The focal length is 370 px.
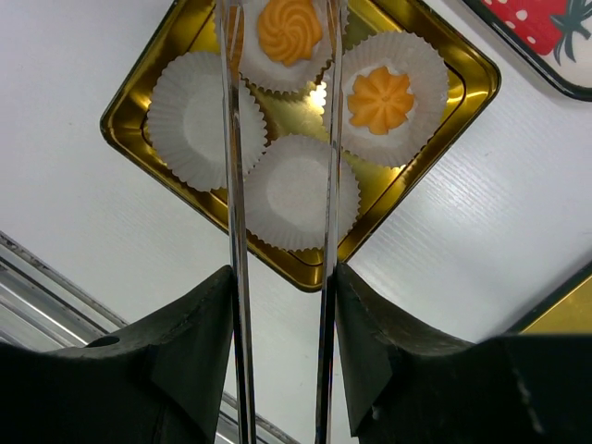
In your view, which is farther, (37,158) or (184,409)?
(37,158)

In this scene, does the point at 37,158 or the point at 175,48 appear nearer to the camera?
the point at 175,48

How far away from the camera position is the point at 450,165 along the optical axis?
0.840ft

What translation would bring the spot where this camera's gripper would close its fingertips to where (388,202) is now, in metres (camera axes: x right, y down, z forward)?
(0.062, -0.033, 0.082)

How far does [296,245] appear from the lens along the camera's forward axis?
249 mm

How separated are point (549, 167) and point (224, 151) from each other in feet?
0.75

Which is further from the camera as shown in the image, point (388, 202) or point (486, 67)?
point (388, 202)

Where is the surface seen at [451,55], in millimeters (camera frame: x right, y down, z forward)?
(89, -97, 208)

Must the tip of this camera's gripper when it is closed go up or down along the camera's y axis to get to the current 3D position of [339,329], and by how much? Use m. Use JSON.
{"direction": "down", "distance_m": 0.019}

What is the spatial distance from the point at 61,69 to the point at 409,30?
0.789ft

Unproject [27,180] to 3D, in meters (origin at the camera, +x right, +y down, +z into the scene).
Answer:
(-0.212, -0.034, 0.283)

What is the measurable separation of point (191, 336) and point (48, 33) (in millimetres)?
276

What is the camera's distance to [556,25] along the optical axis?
0.23 m

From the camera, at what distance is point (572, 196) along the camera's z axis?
0.836ft

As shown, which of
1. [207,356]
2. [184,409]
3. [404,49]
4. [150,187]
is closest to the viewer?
[184,409]

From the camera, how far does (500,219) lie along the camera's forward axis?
0.863ft

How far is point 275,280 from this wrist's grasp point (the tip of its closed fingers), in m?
0.14

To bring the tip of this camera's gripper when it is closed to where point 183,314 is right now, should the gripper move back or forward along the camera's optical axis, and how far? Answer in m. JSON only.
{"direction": "back", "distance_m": 0.056}

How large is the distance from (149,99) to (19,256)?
0.18 meters

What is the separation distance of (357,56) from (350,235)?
11.4 cm

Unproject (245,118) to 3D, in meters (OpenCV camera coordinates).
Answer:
(-0.033, -0.068, 0.234)

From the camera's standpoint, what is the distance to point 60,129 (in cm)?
27.1

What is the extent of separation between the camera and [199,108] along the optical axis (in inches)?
9.98

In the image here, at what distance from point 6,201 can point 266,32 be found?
24.4 centimetres

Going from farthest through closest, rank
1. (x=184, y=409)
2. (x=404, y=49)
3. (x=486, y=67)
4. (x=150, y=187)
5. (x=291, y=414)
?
(x=291, y=414) → (x=150, y=187) → (x=404, y=49) → (x=486, y=67) → (x=184, y=409)

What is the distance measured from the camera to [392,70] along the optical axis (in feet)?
0.76

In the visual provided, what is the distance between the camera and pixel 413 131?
0.24 meters
